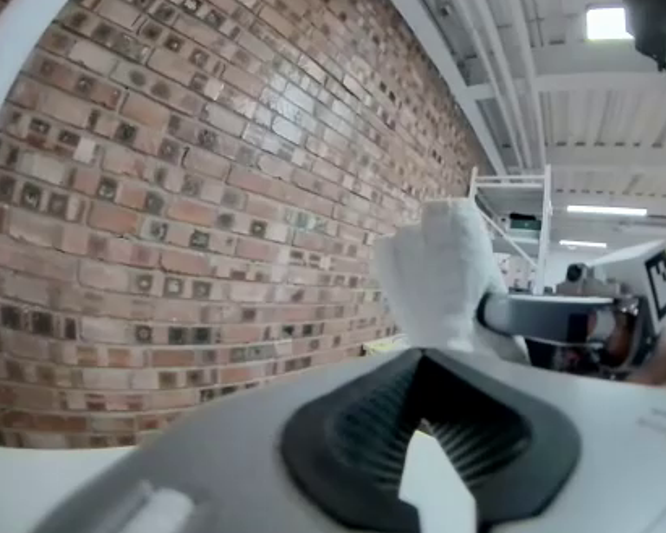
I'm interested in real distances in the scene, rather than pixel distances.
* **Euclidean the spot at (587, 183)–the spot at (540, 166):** 80.5 cm
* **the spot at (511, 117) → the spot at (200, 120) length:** 214.8 cm
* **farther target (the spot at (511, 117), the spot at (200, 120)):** The spot at (511, 117)
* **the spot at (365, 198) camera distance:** 98.4 cm
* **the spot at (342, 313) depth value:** 100.8 cm
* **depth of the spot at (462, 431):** 7.5 cm
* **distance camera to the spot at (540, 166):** 183.9 cm
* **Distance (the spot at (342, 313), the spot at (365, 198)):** 48.2 cm
